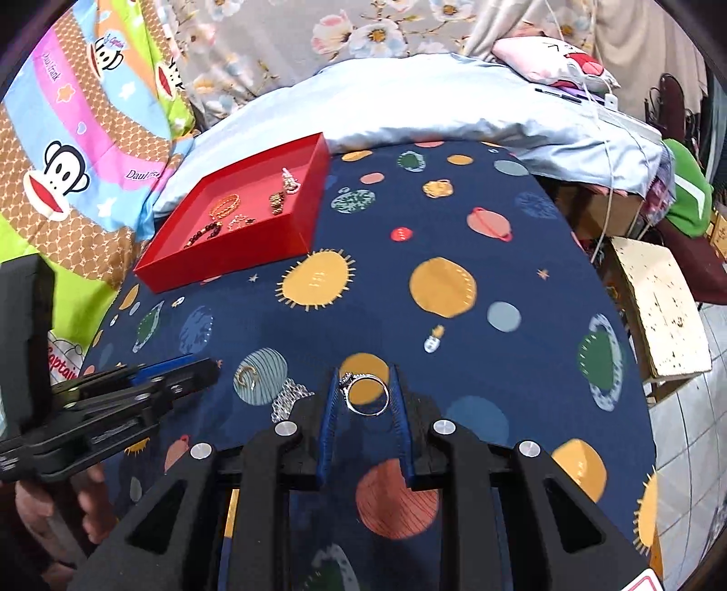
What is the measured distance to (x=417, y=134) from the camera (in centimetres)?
37.4

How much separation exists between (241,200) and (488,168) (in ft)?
1.201

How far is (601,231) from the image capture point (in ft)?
1.390

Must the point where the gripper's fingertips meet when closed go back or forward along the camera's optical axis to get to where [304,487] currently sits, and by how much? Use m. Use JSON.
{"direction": "back", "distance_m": 0.066}

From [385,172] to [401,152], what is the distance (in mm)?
64

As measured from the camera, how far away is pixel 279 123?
537mm

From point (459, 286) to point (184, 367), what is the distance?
0.201m

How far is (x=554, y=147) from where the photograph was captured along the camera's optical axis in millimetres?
340

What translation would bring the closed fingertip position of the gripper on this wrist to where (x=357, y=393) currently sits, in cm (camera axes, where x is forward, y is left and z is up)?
(4.5, 0.6, -1.9)

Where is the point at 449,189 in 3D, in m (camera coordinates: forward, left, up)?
(0.287, -0.095, 0.130)

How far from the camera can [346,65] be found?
2.628ft

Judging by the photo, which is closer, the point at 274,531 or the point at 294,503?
the point at 274,531

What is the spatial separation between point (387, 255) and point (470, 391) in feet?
0.442

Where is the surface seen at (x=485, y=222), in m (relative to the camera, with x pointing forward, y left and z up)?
(0.243, -0.116, 0.080)

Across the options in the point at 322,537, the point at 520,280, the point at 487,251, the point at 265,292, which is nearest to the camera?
the point at 322,537

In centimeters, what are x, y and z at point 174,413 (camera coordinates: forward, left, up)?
(19.2, 16.6, -9.3)

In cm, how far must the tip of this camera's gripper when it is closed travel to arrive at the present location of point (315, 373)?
7.0

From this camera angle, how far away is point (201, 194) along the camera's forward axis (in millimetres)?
414

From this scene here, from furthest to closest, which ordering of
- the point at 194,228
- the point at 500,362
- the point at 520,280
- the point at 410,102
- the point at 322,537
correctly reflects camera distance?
1. the point at 410,102
2. the point at 194,228
3. the point at 520,280
4. the point at 500,362
5. the point at 322,537

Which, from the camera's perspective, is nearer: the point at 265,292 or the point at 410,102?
the point at 265,292

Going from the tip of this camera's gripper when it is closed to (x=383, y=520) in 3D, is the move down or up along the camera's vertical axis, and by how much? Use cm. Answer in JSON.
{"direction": "down", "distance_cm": 8.2}

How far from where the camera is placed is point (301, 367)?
0.638 feet

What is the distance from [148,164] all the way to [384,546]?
34.54 inches

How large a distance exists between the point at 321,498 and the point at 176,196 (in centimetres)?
57.5

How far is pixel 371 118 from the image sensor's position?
1.341 ft

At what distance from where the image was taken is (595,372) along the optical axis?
138 millimetres

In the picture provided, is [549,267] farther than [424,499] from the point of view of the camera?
Yes
